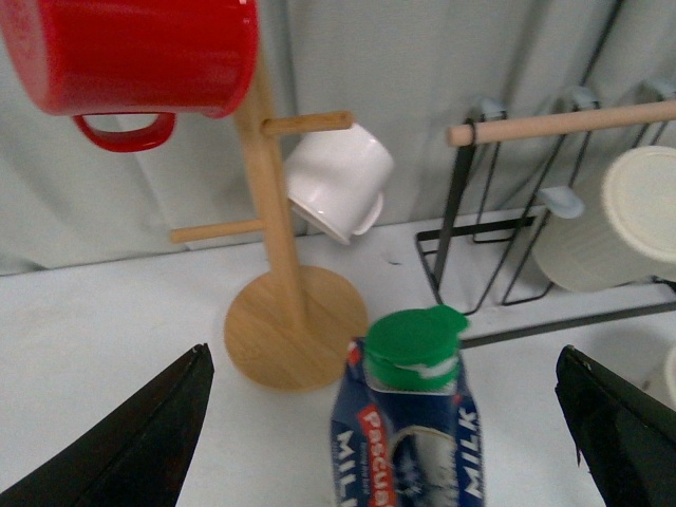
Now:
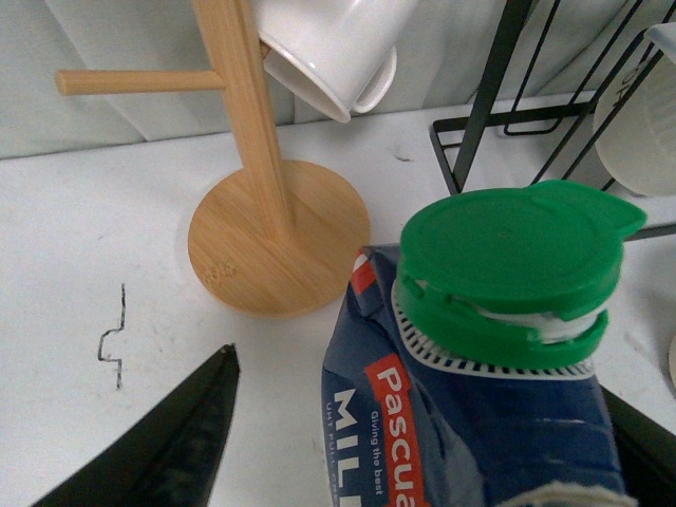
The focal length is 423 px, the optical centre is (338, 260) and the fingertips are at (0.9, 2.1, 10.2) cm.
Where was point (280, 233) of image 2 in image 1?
[296, 324]
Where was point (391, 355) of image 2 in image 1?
[372, 403]
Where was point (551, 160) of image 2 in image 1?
[502, 263]
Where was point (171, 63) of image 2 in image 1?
[222, 203]
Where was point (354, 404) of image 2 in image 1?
[351, 441]
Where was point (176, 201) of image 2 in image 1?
[214, 298]
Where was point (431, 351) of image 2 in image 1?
[381, 385]
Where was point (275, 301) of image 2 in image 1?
[292, 379]
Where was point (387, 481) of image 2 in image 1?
[370, 485]
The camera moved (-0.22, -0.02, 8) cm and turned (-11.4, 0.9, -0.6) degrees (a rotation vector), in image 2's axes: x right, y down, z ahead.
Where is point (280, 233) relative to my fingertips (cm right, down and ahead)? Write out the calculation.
In image 1: (296, 324)
Lens distortion: small
With the camera's turn undone = (296, 324) rotated by (11.4, -0.9, 0.6) degrees = (289, 239)
Disparity in x = 289 − 280 = 9 px, too small to triangulate
Depth by eye ≈ 27.8 cm
Right of the camera = (x − centre x) × depth / focal length = (280 − 338) × 27.8 / 423 = -3.8 cm
Down from the camera = (y − centre y) × depth / focal length = (233 − 260) × 27.8 / 423 = -1.8 cm
Offset = (right, down, depth) − fingertips = (-3.8, -1.8, 27.8) − (0.9, 2.1, 10.2) = (-4.7, -3.9, 17.6) cm
Between the fingers? no
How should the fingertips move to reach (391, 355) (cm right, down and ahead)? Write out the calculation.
In image 1: (372, 403)
Lens distortion: small
With the camera's turn undone = (372, 403) rotated by (11.4, -0.9, 0.6) degrees = (363, 314)
Disparity in y = 314 − 355 = -41 px
Pixels from centre = 314 − 260 = 54 px
Depth = (focal length × move down − pixels from centre × move ahead) / disparity = (423 × (-0.02) − 54 × 8) / (-41) = (-8.46 − 432) / (-41) = -440.46 / (-41) = 10.7 cm
Right of the camera = (x − centre x) × depth / focal length = (391 − 338) × 10.7 / 423 = 1.3 cm
Down from the camera = (y − centre y) × depth / focal length = (355 − 260) × 10.7 / 423 = 2.4 cm
Offset = (right, down, depth) − fingertips = (1.3, 2.4, 10.7) − (0.9, 2.1, 10.2) = (0.4, 0.3, 0.5) cm
Between the fingers? yes
